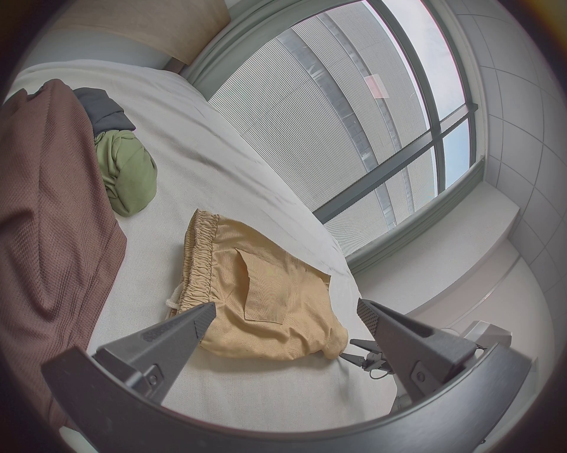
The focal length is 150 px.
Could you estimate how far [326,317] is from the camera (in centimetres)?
29.7

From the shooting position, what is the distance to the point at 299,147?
1.111 metres

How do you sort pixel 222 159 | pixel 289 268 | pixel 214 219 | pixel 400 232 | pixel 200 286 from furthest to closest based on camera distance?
pixel 400 232
pixel 222 159
pixel 289 268
pixel 214 219
pixel 200 286

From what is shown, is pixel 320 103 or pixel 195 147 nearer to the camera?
pixel 195 147

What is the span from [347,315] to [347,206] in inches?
41.72

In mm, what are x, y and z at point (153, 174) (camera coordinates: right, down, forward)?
(-188, -76, 172)

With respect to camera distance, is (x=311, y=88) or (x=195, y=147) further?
(x=311, y=88)

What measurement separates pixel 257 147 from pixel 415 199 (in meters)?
1.823

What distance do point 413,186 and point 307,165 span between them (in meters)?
1.258

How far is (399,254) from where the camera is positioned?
1726 millimetres

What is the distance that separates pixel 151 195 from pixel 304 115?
1.162 metres

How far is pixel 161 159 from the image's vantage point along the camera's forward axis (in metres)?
0.229

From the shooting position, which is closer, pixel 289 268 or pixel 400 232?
pixel 289 268

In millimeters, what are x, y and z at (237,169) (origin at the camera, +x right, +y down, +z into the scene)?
(-159, -197, 495)

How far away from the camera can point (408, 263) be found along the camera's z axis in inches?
62.72

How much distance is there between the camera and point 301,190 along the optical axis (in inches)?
53.55

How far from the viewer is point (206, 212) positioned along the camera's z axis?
190 millimetres

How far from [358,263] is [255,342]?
1.896 meters

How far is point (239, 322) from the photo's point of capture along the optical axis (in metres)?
0.157

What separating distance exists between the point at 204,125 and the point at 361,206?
57.44 inches

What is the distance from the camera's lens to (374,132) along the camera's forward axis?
1.081 metres

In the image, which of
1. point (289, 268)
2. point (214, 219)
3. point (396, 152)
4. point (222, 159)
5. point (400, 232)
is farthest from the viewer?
point (400, 232)

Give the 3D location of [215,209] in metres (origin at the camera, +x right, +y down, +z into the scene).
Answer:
(-0.139, -0.035, 0.293)
